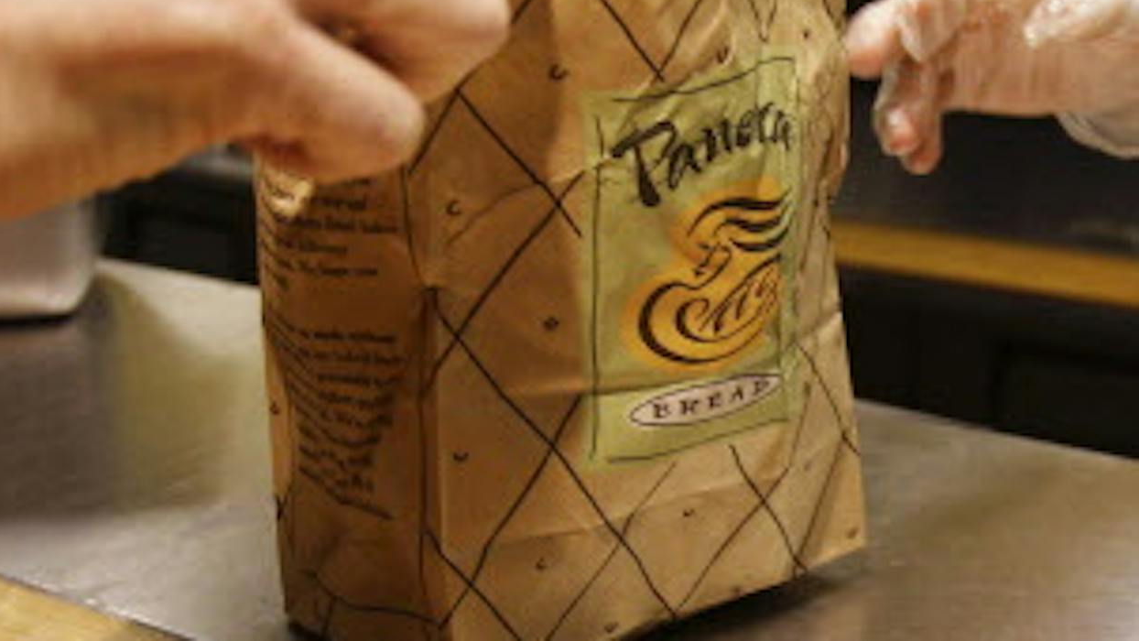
Next: depth of point <1051, 396> minus depth of the green logo label seen at <693, 260>. I need it in inches.
32.6 inches.
Depth reading at the handwritten 'panera' text (inches)?
36.3 inches.
Depth of the orange swirl logo seen at <721, 276> from the viewer (inches)?
36.6 inches.
Depth estimate for point <672, 302>, please. I need it in inches.
36.3 inches.
Estimate, in the real 3D scene, the distance from the handwritten 'panera' text seen at <699, 146> to the green logo label seen at <693, 260>. I need it in inches.
1.8 inches.
how far away is point <425, 198> from the camera in this shot
I need it in inches.
35.2 inches.
